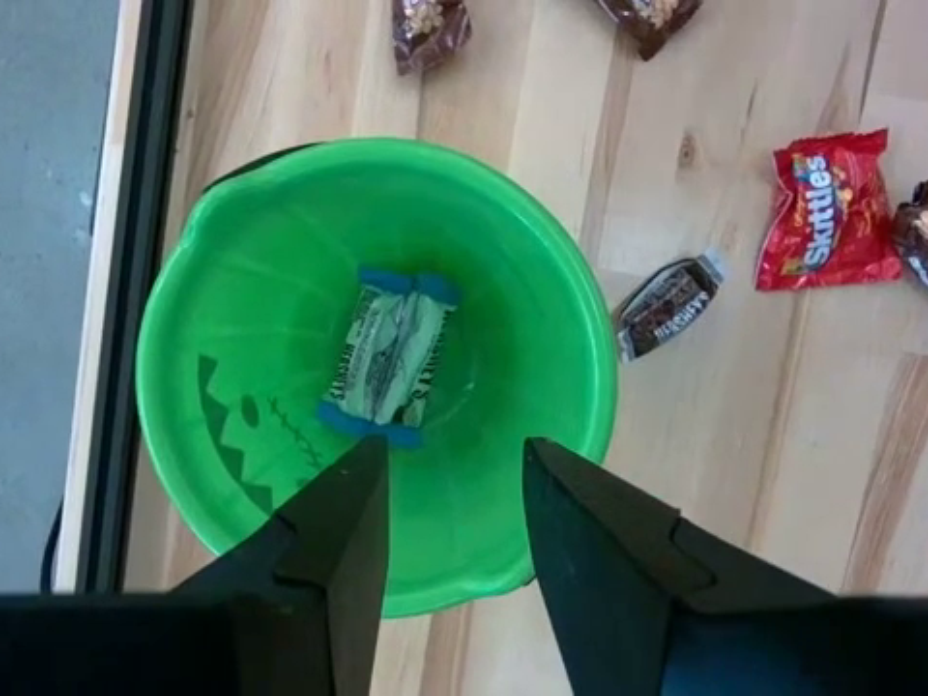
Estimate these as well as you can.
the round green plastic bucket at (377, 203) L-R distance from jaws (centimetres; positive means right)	-2.0
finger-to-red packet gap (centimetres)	30.2
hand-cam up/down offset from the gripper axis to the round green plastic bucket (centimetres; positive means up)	2.6
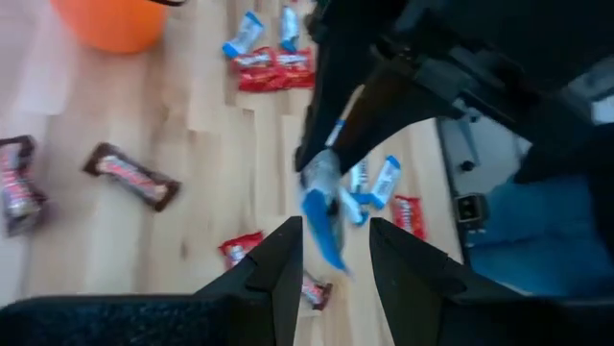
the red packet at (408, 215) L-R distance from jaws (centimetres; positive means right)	14.5
